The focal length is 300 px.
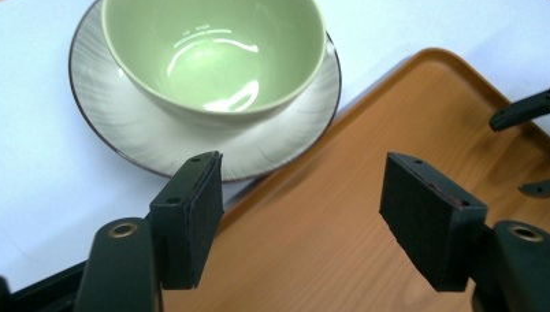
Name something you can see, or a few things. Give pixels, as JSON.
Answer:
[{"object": "green bowl", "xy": [211, 52]}, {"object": "white ribbed plate", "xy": [126, 127]}]

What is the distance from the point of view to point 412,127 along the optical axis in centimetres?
30.4

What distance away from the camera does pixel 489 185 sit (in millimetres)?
294

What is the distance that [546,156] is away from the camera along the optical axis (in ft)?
1.037

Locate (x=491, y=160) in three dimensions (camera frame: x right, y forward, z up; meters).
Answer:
(0.224, 0.305, -0.005)

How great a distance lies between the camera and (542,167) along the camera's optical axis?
0.310 m

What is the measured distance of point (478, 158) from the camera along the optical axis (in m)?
0.304

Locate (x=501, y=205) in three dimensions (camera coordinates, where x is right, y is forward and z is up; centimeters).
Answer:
(22.1, 28.8, -4.9)

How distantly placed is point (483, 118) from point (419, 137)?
3.44 inches

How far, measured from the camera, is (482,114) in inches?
12.80

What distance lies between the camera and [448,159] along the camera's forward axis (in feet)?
0.977

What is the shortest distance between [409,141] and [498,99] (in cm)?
12.3

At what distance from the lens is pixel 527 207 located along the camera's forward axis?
0.292 meters
